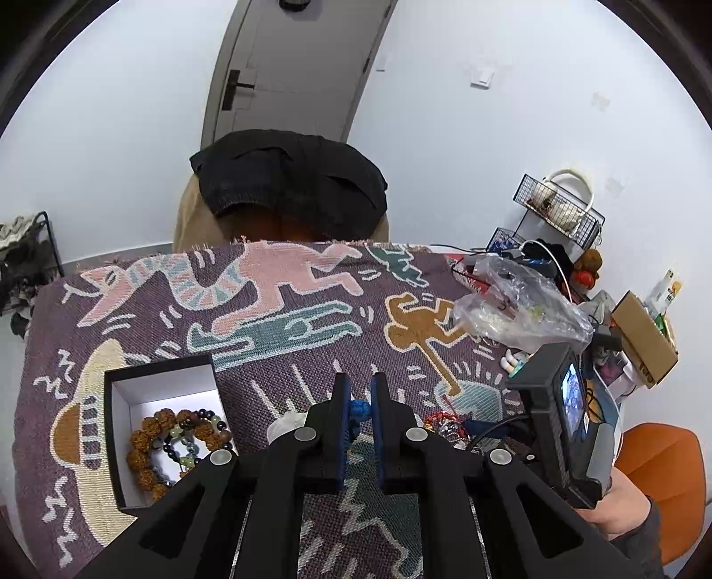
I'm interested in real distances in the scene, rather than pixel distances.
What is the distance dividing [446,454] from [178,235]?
61.3 centimetres

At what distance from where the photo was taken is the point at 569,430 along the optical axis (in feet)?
0.423

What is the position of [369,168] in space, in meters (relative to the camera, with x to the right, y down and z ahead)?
(0.027, -0.362, 0.637)

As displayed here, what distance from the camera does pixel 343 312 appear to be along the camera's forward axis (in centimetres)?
37.7

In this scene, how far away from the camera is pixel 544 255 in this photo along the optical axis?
58.2cm

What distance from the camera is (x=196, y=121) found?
0.981 m

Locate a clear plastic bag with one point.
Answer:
(516, 307)

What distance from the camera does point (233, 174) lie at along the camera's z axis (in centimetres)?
45.6

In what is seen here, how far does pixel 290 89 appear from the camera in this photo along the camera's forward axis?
43.59 inches

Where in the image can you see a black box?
[116, 419]

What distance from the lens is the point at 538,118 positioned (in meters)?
0.607

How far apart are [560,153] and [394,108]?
2.955 feet

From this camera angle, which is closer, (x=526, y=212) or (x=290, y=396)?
(x=290, y=396)

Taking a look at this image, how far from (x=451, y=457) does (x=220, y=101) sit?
160.4cm

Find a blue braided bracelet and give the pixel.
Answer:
(358, 412)

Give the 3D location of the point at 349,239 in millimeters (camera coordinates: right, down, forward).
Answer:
(-20, -160, 613)

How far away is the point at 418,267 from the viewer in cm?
52.7

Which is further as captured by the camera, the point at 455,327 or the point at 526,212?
the point at 526,212

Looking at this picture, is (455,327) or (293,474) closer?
(293,474)

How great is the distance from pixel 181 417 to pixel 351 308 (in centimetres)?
26.4
